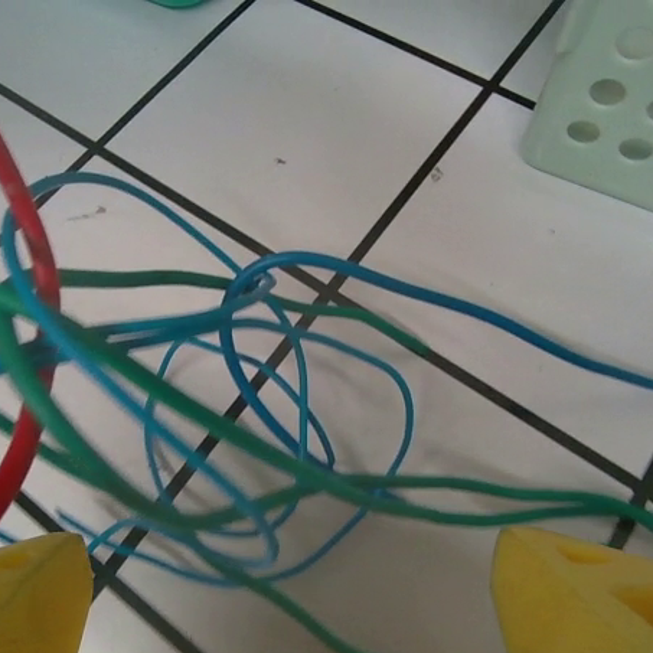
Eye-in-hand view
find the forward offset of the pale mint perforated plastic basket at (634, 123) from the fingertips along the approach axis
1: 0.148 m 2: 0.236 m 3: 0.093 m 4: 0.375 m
3
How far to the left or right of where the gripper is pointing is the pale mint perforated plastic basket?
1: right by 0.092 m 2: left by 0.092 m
1
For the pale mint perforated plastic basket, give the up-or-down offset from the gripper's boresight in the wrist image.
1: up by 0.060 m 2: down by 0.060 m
1
